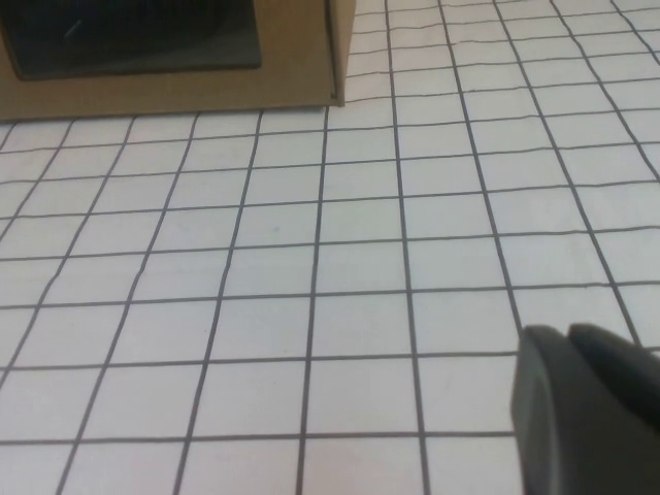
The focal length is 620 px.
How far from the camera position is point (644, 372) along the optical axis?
9.4 centimetres

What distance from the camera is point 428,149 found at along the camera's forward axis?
40.5 centimetres

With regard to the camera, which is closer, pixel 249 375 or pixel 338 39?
pixel 249 375

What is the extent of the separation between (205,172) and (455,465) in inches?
9.88

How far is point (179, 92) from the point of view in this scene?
0.46 meters

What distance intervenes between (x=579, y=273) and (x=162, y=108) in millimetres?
314

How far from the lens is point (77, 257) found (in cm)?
35.7

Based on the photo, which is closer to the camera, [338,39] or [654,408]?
[654,408]

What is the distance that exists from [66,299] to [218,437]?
0.420ft

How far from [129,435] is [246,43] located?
0.903ft

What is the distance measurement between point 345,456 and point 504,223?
6.45 inches

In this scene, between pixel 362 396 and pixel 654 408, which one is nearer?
pixel 654 408

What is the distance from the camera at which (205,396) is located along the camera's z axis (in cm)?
27.6

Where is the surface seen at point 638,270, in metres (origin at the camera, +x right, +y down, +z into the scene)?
(0.155, 0.008, 0.308)

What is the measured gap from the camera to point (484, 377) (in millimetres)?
269

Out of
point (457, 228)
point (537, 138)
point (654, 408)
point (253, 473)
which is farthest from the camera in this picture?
point (537, 138)

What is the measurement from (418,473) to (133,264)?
194mm

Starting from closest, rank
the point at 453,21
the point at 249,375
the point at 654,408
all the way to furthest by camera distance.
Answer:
1. the point at 654,408
2. the point at 249,375
3. the point at 453,21

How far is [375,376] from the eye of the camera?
275 millimetres

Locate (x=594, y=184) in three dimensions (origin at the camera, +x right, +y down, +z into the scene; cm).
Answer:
(15.7, -4.1, 36.1)

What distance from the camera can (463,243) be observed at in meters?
0.33

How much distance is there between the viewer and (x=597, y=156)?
0.38 metres

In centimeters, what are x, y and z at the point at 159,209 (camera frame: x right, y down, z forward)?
(-10.0, -2.8, 38.4)
